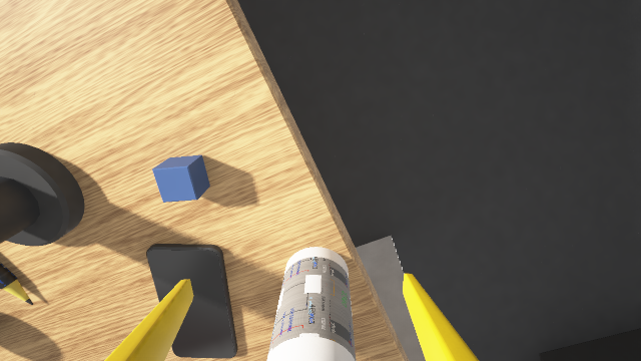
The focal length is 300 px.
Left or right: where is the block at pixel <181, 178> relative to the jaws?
left

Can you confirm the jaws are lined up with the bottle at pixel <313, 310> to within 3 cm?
no

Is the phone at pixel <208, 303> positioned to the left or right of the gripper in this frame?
left

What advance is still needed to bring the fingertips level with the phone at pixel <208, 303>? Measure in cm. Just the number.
13.4

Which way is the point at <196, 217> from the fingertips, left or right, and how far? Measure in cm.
left 10.0

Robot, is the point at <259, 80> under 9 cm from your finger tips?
no

